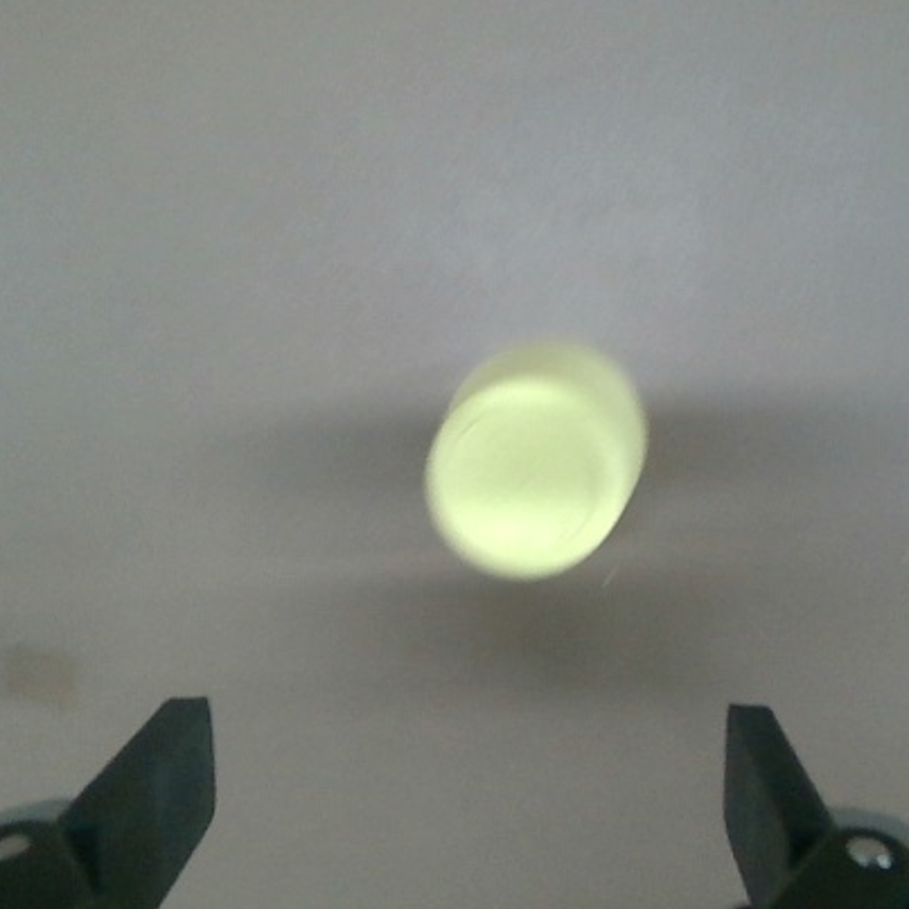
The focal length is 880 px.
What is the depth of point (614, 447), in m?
0.245
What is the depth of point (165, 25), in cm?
32.5
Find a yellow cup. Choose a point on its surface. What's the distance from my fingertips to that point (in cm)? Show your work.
Where the fingertips would meet: pixel (478, 725), depth: about 16.4 cm
Yellow cup: pixel (537, 454), depth: about 24.4 cm
Ahead = object depth - fingertip depth = 24.4 - 16.4 = 8.0 cm
Right of the fingertips: about 1.1 cm
Down from the fingertips: about -4.7 cm
Straight-line distance = sqrt(ahead^2 + right^2 + down^2) = sqrt(8.0^2 + 1.1^2 + (-4.7)^2) = 9.3 cm
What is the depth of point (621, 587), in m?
0.333
